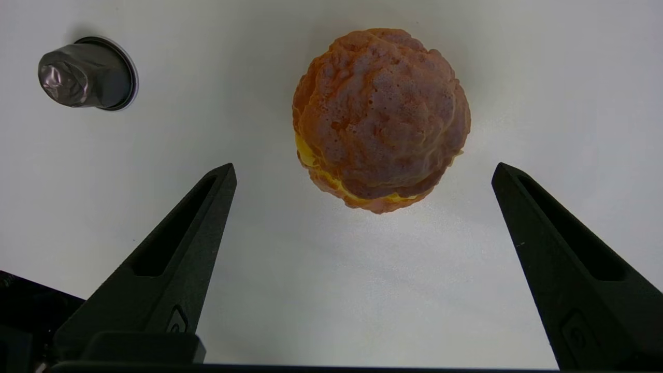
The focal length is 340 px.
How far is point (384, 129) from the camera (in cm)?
11.0
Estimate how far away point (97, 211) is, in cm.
20.3
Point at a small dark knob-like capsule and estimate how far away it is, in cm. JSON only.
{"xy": [87, 73], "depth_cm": 14.6}
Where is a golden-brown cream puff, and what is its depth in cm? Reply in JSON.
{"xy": [380, 116], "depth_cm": 11.1}
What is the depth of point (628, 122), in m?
0.162
